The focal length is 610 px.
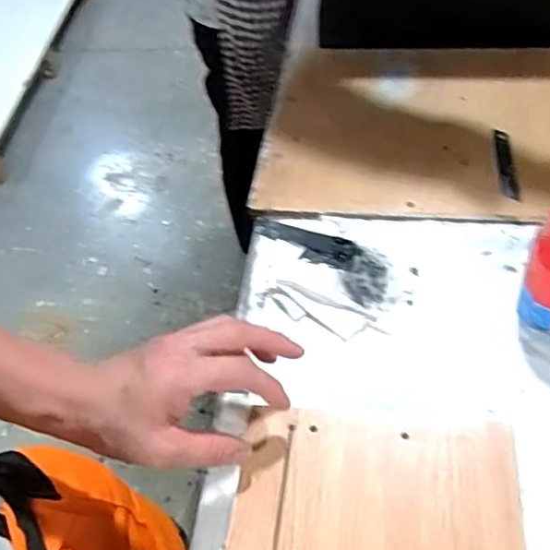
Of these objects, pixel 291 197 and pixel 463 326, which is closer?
pixel 463 326

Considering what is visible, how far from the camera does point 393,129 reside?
63.2 centimetres

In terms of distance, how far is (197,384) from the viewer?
37.5 cm

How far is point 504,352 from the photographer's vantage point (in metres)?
0.472

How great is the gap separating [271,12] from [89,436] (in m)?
0.699

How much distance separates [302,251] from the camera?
1.816 ft

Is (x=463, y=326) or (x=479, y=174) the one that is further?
(x=479, y=174)

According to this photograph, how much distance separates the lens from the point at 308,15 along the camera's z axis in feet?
2.278

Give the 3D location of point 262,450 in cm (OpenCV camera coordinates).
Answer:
(-0.8, 12.1, 42.5)

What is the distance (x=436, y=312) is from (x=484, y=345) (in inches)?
1.88

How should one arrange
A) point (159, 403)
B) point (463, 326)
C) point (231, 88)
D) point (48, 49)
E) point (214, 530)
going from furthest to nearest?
point (48, 49) → point (231, 88) → point (463, 326) → point (214, 530) → point (159, 403)

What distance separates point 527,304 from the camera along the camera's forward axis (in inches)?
18.63

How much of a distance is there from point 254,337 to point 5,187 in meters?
1.637

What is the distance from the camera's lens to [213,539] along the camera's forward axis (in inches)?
16.80

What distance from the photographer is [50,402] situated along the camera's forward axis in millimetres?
367

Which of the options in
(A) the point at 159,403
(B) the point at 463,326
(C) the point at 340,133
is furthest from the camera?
(C) the point at 340,133

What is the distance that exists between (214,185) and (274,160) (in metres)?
1.128

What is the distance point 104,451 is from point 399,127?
435mm

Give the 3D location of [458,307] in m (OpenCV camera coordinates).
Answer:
(0.153, 0.027, 0.498)

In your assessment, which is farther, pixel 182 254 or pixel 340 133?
pixel 182 254

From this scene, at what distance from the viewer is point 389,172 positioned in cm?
59.6

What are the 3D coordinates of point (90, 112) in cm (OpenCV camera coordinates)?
(-60.4, -53.9, 202.5)

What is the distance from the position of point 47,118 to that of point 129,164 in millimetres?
393
